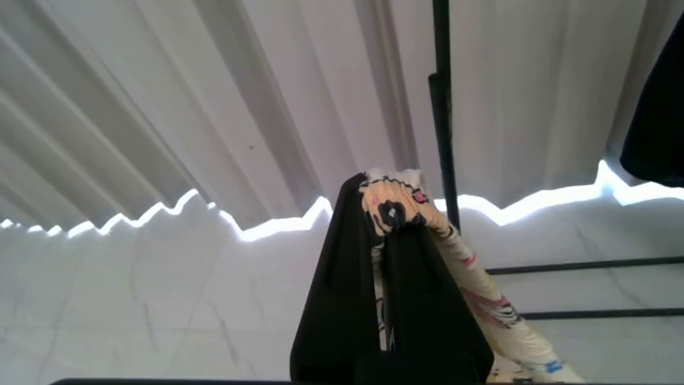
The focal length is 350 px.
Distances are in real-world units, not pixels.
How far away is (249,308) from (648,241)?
1245mm

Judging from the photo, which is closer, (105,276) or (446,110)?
(446,110)

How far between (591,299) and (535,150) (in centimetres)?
44.6

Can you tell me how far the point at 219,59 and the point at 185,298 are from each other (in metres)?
0.871

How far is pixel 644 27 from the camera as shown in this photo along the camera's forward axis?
0.804 metres

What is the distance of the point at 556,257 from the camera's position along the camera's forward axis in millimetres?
1034

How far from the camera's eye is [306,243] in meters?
1.307

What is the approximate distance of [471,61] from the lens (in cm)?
87.0

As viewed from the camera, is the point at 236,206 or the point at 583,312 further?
the point at 236,206

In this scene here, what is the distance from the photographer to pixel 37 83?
1203 millimetres

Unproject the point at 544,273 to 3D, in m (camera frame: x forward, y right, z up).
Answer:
(1.017, 0.607, -0.230)

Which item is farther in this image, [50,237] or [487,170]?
[50,237]

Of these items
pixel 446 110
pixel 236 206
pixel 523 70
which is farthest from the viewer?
pixel 236 206

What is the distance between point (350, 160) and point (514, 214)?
578 millimetres

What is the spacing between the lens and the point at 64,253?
1627mm

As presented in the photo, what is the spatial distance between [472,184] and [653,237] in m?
0.515

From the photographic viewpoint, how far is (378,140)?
1.111m

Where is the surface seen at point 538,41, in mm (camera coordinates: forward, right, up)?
(816, 473, 366)

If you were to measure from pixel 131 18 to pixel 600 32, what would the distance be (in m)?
1.158

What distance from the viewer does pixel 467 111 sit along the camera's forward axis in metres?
0.977

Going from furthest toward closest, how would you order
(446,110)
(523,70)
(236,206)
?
(236,206), (523,70), (446,110)

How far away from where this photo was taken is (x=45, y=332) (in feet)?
4.393

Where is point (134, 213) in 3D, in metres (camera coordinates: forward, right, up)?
(1.646, -0.976, -0.087)
